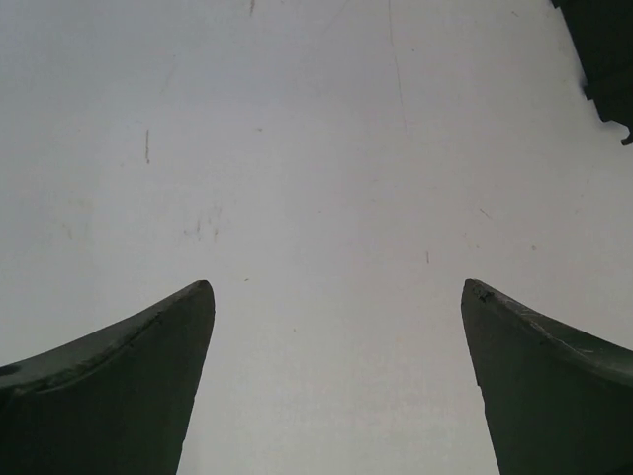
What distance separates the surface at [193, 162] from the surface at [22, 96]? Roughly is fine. Approximately 5 inches
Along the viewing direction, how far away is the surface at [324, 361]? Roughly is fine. Approximately 14 inches
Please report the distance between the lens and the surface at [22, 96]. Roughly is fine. Approximately 12 inches
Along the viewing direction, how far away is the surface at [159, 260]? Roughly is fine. Approximately 13 inches
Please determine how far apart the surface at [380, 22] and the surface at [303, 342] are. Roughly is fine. Approximately 11 inches
